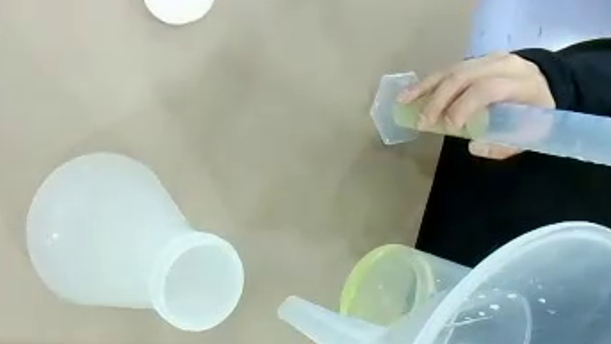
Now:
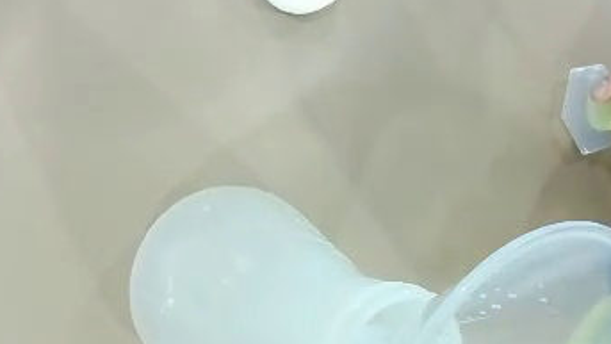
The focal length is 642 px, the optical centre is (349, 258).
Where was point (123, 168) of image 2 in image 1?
[30, 133]
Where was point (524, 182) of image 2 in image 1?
[342, 166]
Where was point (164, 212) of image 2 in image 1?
[57, 168]
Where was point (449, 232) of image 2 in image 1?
[274, 200]
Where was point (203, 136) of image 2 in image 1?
[91, 113]
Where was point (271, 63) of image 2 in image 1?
[148, 61]
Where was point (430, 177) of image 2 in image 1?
[262, 156]
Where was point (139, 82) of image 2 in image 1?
[48, 69]
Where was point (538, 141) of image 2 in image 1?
[358, 135]
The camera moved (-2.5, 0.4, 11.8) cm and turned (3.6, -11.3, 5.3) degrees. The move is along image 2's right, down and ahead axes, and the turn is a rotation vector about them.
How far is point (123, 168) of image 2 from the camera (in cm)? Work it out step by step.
Match in image 1: (30, 133)
Lens distortion: too large to triangulate
Depth ≈ 30.2 cm
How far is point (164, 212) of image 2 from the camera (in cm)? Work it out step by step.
Match in image 1: (57, 168)
Lens distortion: too large to triangulate
Depth ≈ 31.4 cm
